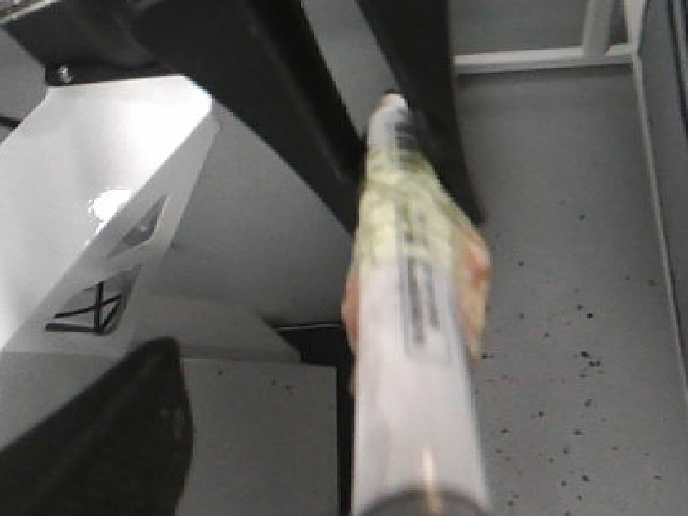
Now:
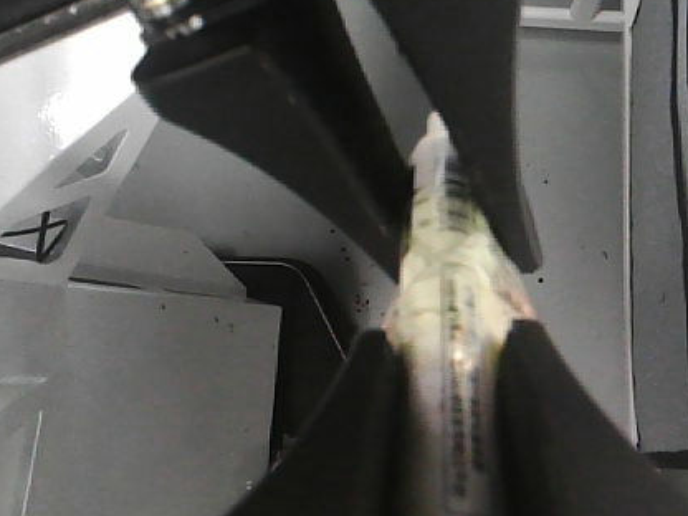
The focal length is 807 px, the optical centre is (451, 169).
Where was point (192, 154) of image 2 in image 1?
[234, 232]
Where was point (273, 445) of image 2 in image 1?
[343, 508]
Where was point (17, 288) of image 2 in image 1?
[79, 363]
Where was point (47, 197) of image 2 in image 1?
[99, 268]
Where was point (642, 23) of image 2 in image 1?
[647, 44]
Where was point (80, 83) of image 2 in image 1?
[121, 157]
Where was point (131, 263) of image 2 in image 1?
[185, 335]
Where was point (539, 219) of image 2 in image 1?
[579, 254]
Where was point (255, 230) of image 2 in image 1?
[302, 299]
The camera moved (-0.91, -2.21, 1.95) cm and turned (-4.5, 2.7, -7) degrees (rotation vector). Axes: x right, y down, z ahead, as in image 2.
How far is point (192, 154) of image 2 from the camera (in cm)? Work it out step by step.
Same point in image 1: (234, 232)
Lens distortion: small
With the camera's turn undone = (234, 232) rotated by (4.5, -2.7, 7) degrees = (191, 140)
Disparity in y = 140 − 154 = -14 px
Pixels from centre = 140 − 169 = -29 px
Depth = (focal length × move down − pixels from centre × move ahead) / disparity = (807 × (-2.21) − (-29) × 1.95) / (-14) = (-1783.47 − (-56.55)) / (-14) = -1726.92 / (-14) = 123.4 cm
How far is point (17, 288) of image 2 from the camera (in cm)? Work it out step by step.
Same point in image 1: (79, 363)
Lens distortion: small
With the camera's turn undone = (79, 363) rotated by (4.5, -2.7, 7) degrees = (20, 252)
Disparity in y = 252 − 288 = -36 px
Pixels from centre = 252 − 169 = 83 px
Depth = (focal length × move down − pixels from centre × move ahead) / disparity = (807 × (-2.21) − 83 × 1.95) / (-36) = (-1783.47 − 161.85) / (-36) = -1945.32 / (-36) = 54.0 cm
